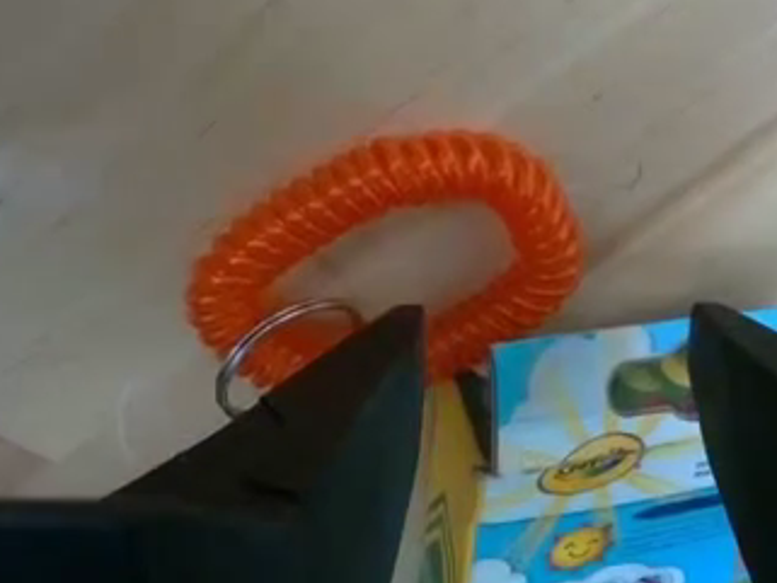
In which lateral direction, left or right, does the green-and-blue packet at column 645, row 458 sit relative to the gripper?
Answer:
My answer: right.
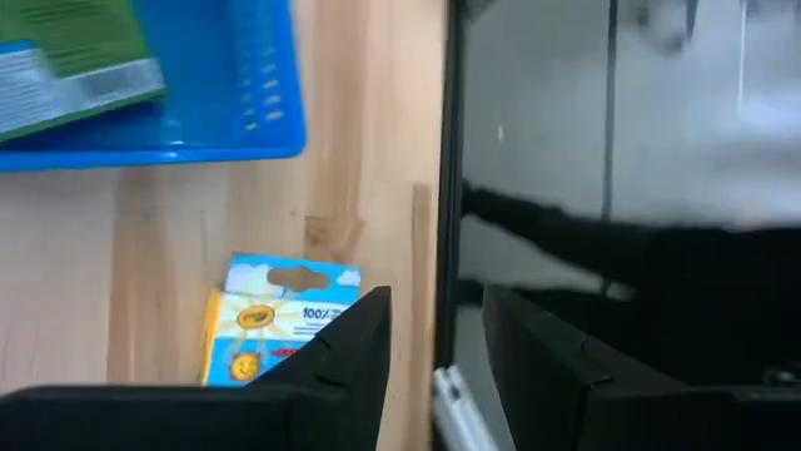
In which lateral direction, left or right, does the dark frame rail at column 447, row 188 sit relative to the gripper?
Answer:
My answer: right.
